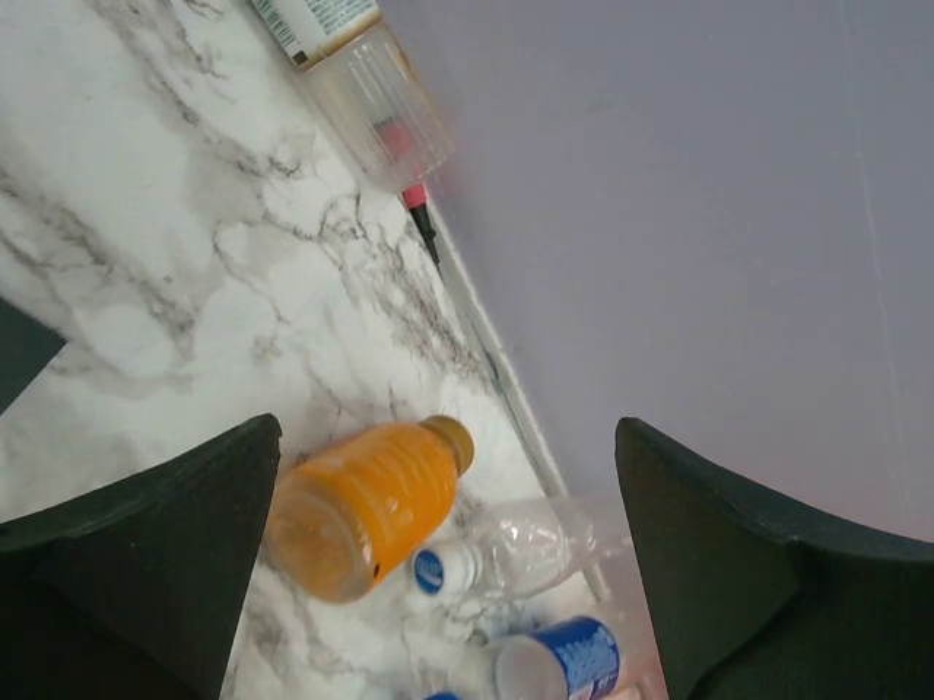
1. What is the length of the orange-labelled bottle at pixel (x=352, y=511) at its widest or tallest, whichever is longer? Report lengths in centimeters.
11.9
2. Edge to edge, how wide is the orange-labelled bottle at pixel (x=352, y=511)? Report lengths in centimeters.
6.0
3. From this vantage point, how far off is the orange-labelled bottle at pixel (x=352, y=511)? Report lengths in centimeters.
23.6
